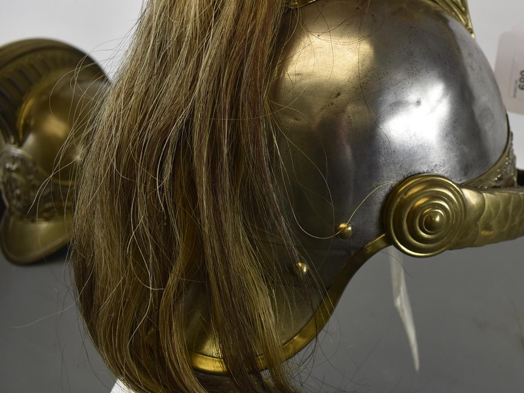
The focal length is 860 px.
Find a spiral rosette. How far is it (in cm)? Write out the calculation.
Pixel: (424, 215)
Edge pixels: (399, 249), (450, 180)
Apparent size = sqrt((450 - 399)^2 + (249 - 180)^2) = 86 px
Physical size: about 5.0 cm
Distance = focal length * physical size / apparent size = 860 * 5.0 / 86 = 50.0 cm
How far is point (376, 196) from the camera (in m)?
0.51
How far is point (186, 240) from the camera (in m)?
0.49
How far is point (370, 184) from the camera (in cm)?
50.4
